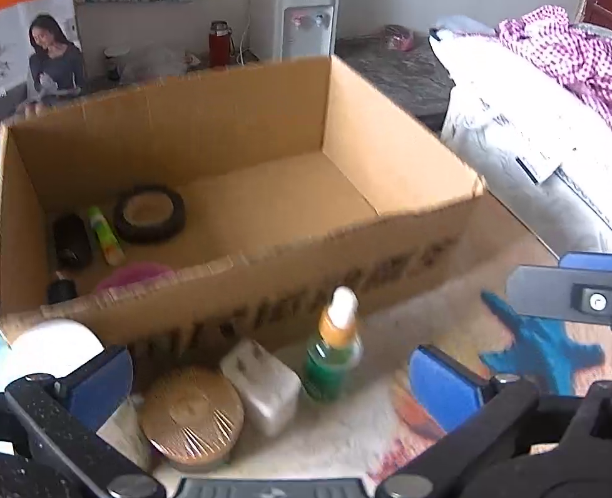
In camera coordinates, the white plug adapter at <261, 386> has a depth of 26 centimetres.
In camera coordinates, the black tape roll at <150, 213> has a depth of 40 centimetres.
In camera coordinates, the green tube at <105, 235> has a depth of 37 centimetres.
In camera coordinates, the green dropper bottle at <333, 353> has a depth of 26 centimetres.
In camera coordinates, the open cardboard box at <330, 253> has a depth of 26 centimetres.
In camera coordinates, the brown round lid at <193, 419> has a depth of 24 centimetres.
